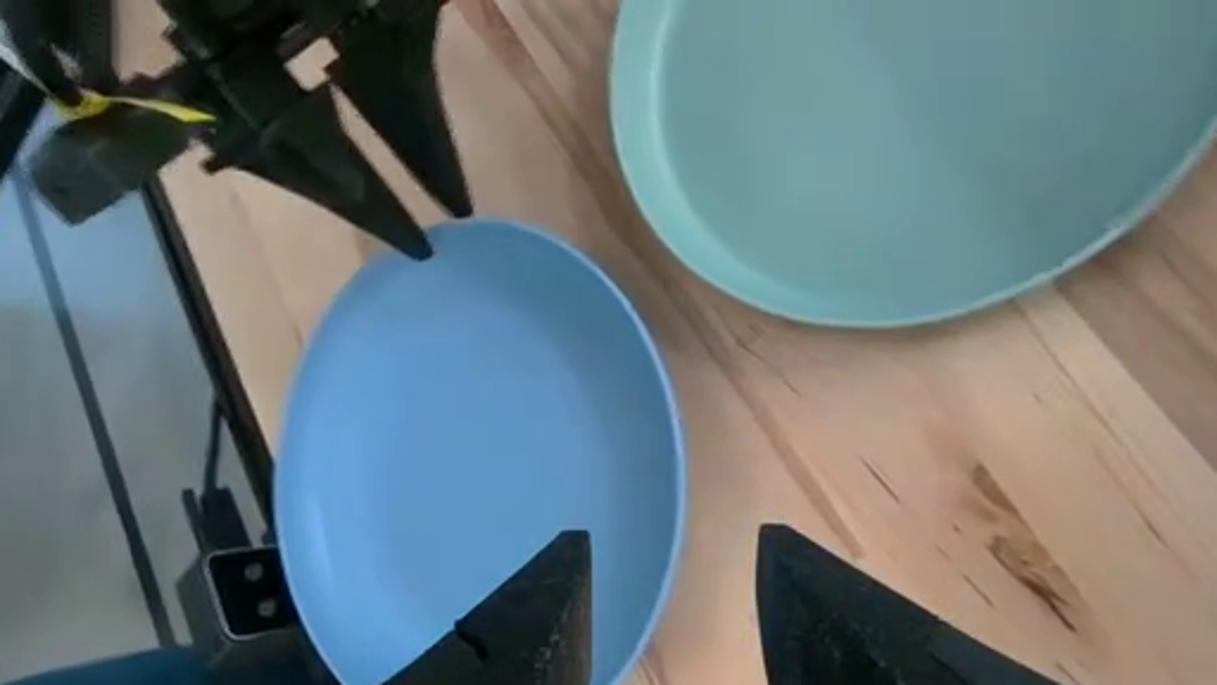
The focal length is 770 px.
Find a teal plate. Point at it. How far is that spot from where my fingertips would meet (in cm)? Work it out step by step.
Where the fingertips would meet: at (675, 560), depth ≈ 10.9 cm
Teal plate: at (890, 153), depth ≈ 24.1 cm
Forward = object depth − fingertip depth = 24.1 − 10.9 = 13.2 cm
Right of the fingertips ≈ 8.0 cm
Down from the fingertips ≈ -10.5 cm
Total distance = √(forward² + right² + down²) = √(13.2² + 8.0² + (-10.5)²) = 18.7 cm
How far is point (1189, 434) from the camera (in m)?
0.201
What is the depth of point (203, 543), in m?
0.354
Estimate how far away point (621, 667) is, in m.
0.248
